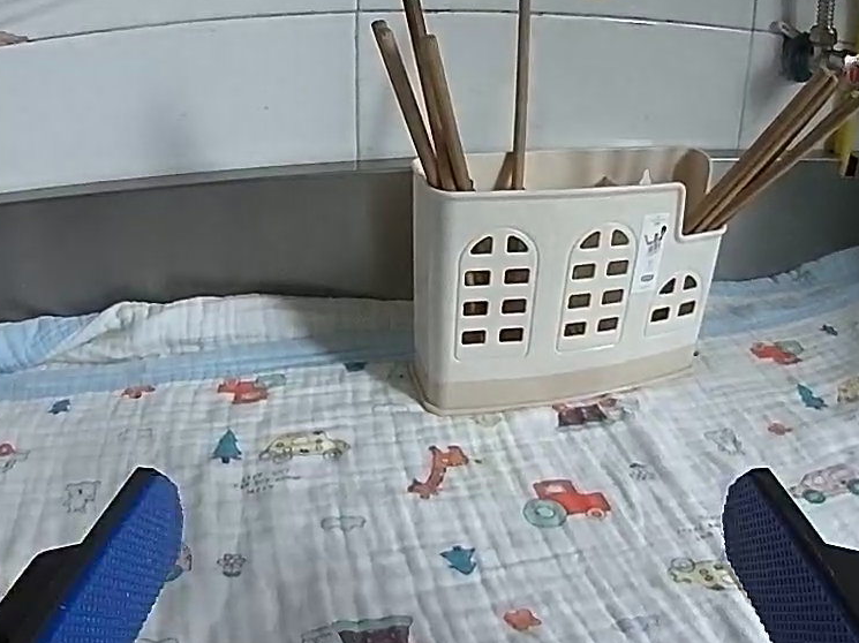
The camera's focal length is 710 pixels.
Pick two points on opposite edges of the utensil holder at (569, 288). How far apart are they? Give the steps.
Real size ~ 15.5 cm
Edges: (561, 151), (572, 398)
Size in the image = sqrt((572 - 561)**2 + (398 - 151)**2) = 247 px
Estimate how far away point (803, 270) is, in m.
0.62
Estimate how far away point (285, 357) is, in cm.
46.7
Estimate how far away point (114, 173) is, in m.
0.46
